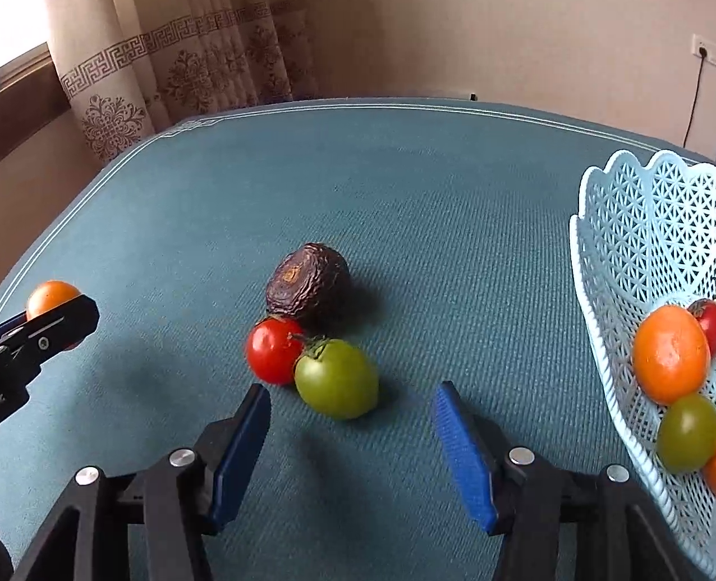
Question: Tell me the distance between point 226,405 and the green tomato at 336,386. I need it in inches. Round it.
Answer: 2 inches

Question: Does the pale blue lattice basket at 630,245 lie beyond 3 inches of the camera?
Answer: yes

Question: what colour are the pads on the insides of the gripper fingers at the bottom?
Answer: they're blue.

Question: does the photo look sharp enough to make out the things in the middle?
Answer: yeah, the things in the middle are clear and easy to make out.

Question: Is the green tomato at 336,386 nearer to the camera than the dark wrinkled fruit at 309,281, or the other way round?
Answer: the green tomato

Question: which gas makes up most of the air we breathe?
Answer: nitrogen

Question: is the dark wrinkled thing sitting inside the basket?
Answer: no, it's out on the teal surface next to a couple of tomatoes.

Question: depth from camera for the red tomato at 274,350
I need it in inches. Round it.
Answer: 5 inches

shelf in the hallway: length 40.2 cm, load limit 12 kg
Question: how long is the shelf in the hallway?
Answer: 40.2 cm

